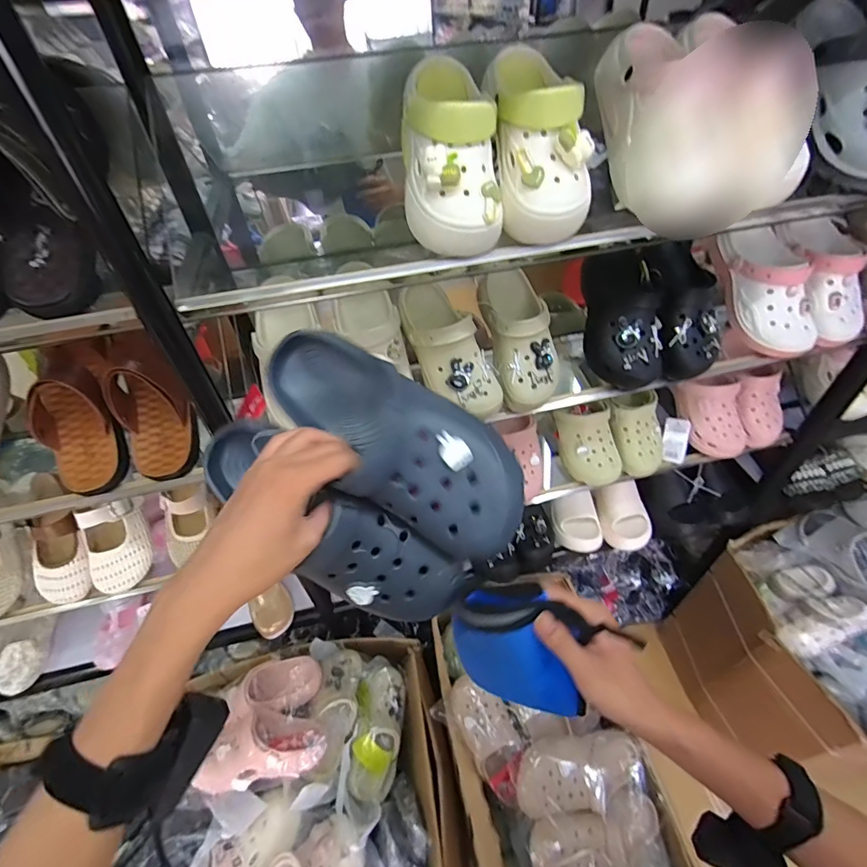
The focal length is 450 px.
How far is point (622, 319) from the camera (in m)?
0.670
